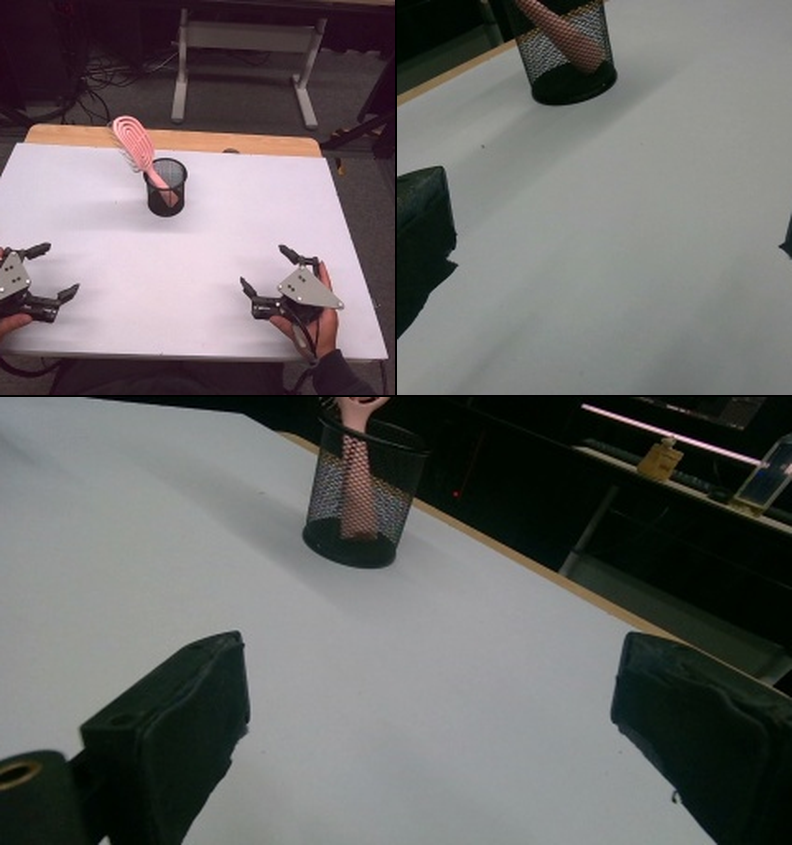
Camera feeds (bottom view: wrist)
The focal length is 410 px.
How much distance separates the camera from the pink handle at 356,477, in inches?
11.6 inches.

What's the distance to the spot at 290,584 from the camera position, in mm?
281 millimeters.

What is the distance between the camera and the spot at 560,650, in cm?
31.9 centimeters.

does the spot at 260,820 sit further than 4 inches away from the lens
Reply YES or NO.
YES.

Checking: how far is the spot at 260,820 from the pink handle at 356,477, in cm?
23.0 centimeters.

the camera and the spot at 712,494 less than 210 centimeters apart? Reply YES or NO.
YES.

